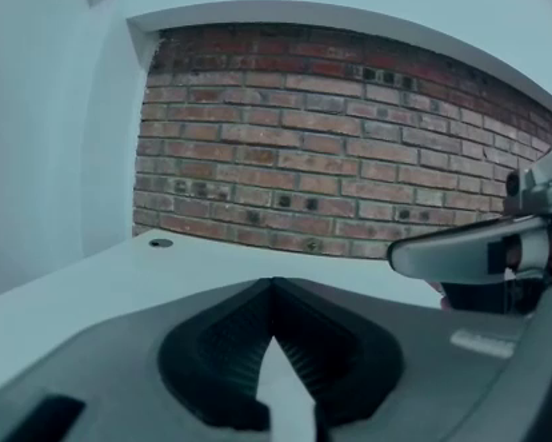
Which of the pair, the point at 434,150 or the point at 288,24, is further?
the point at 434,150

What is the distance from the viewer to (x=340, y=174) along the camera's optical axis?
1.785ft

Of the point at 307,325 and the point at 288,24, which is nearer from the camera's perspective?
the point at 307,325

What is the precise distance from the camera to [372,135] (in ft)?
1.696

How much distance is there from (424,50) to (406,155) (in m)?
0.384

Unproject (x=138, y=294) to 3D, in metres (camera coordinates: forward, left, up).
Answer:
(0.302, 0.232, -0.134)

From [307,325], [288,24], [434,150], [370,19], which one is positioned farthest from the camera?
[434,150]

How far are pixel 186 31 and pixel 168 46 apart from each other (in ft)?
0.257

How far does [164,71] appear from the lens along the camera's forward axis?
486 millimetres

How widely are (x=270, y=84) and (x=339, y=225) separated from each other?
45.4cm

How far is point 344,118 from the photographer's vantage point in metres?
0.509

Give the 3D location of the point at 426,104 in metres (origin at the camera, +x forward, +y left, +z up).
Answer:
(0.486, -0.479, 0.341)

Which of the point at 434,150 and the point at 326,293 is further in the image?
the point at 434,150

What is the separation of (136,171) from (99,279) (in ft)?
1.312

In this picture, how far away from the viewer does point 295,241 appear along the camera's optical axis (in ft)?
1.934

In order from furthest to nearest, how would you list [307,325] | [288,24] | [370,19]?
[288,24], [370,19], [307,325]

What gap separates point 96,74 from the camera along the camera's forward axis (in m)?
0.325

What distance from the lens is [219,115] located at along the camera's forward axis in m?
0.517

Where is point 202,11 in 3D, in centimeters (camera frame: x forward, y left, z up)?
(34.4, 19.7, 55.8)

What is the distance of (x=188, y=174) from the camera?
0.557 m

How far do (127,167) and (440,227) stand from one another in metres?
1.032

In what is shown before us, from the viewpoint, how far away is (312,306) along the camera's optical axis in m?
0.084

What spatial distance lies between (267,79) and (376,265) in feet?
2.046
